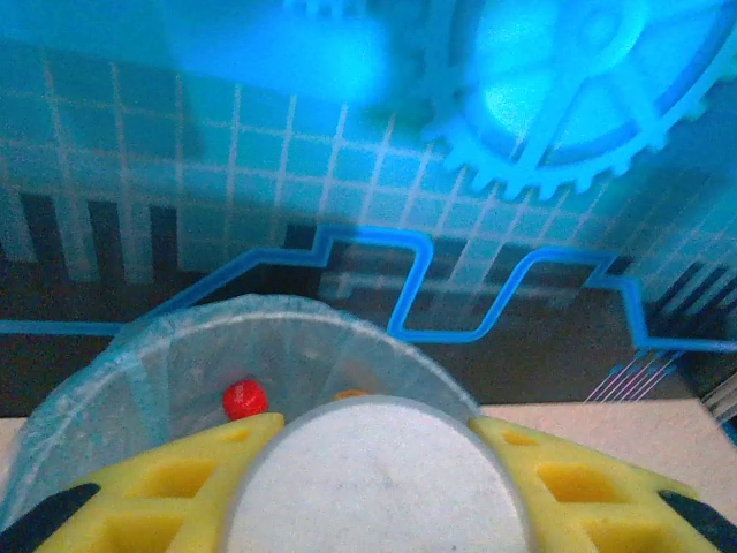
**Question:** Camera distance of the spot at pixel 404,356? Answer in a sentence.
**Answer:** The depth is 31.8 centimetres.

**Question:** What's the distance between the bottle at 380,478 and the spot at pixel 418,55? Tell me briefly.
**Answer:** Estimated: 31.3 centimetres.

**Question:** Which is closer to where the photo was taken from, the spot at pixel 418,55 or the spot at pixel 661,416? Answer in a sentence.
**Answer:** The spot at pixel 418,55 is the nearer one.

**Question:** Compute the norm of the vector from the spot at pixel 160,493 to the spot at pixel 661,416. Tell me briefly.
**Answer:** approx 87.8 centimetres

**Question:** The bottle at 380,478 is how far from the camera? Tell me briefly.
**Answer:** Approximately 5.4 centimetres.

